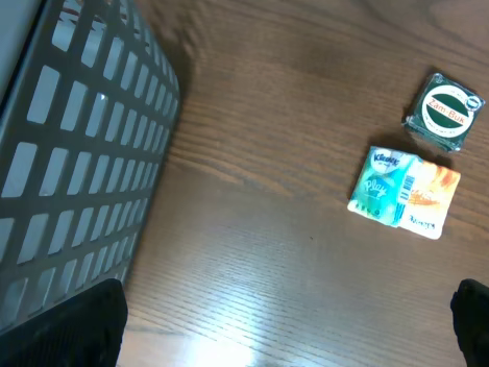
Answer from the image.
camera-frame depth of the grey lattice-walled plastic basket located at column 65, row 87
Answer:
169 millimeters
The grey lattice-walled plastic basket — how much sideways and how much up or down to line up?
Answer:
left: 111 millimeters; up: 40 millimeters
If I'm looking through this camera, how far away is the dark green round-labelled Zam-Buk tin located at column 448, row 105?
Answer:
360 millimeters
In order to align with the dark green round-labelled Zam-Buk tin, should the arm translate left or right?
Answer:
right
